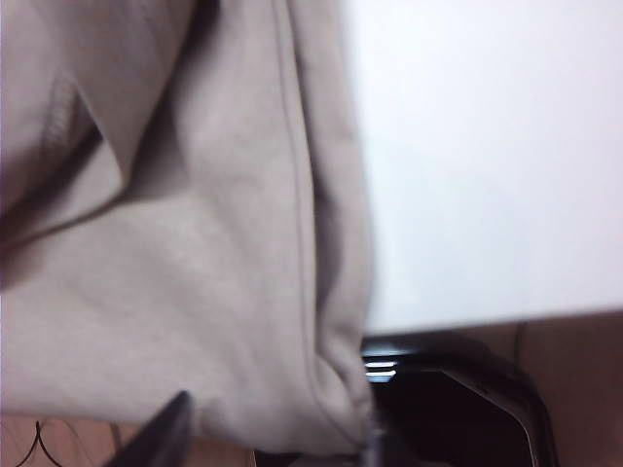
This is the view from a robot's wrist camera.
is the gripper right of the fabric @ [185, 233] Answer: yep
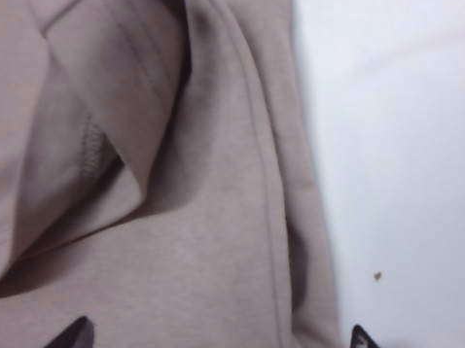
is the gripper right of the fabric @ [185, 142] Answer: yep
